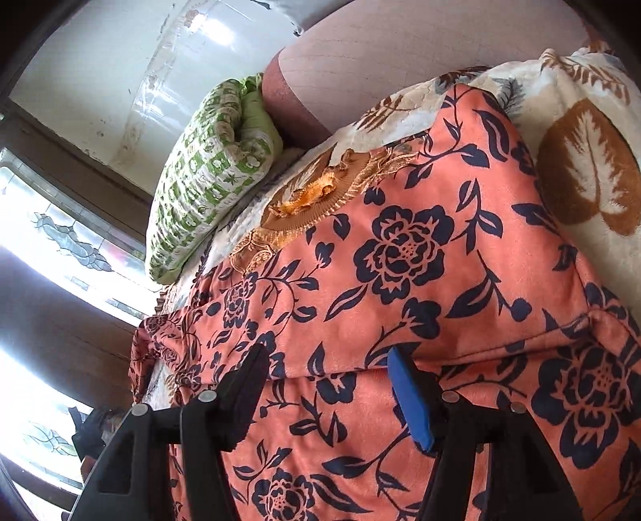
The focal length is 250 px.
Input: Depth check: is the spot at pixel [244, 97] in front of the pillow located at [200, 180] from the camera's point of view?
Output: No
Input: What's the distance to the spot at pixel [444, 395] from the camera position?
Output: 7.4 cm
